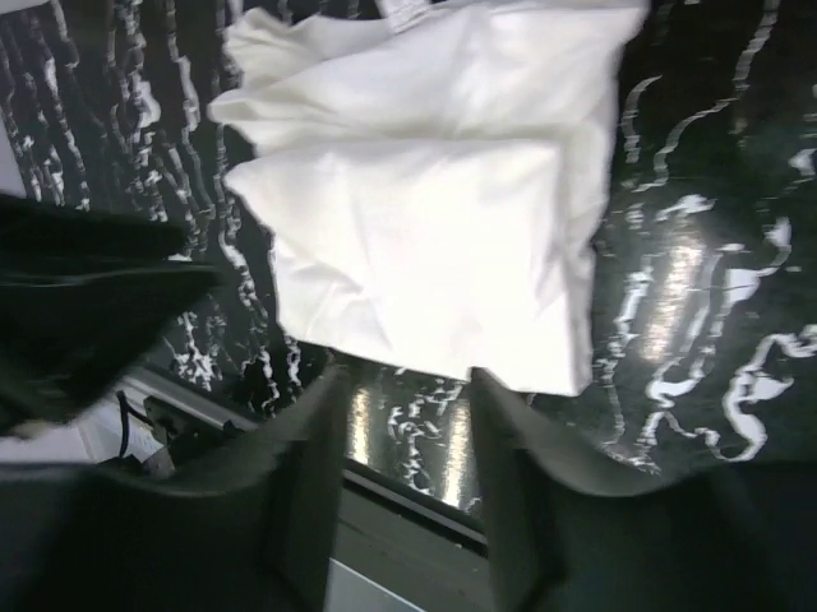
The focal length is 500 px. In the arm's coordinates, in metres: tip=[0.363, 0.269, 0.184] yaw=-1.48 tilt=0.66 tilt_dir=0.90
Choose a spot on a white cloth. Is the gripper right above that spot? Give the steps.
White cloth: pixel (427, 179)
Where the gripper would land: (536, 253)
Offset right in the image ≈ -0.064 m
Offset up in the image ≈ 0.031 m
Image right, in the arm's axes = (cos(yaw), sin(yaw)) = (cos(-1.48), sin(-1.48)) = (0.091, -0.996)
Image up, in the arm's axes = (-sin(yaw), cos(yaw)) = (0.996, 0.091)
Move = offset right × image right + offset up × image up = -0.064 × (0.091, -0.996) + 0.031 × (0.996, 0.091) = (0.025, 0.067) m
Target = tip + move = (0.363, 0.269) + (0.025, 0.067) = (0.388, 0.336) m
Length of the move = √(0.025² + 0.067²) = 0.072 m
Lined up (within 0.02 m)? 0.072 ≥ 0.02, so no
